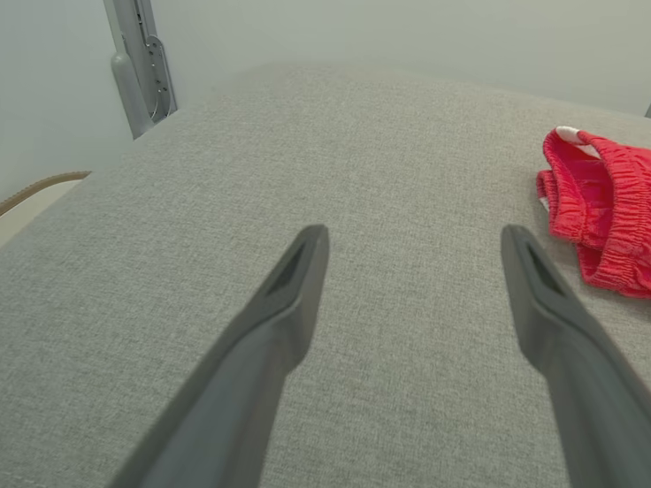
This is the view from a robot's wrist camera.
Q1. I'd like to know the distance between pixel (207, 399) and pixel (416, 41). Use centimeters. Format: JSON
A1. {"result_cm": 79.9}

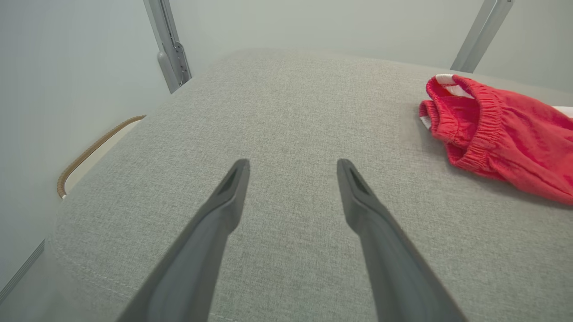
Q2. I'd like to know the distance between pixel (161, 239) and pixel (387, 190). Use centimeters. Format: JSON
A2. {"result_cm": 20.2}

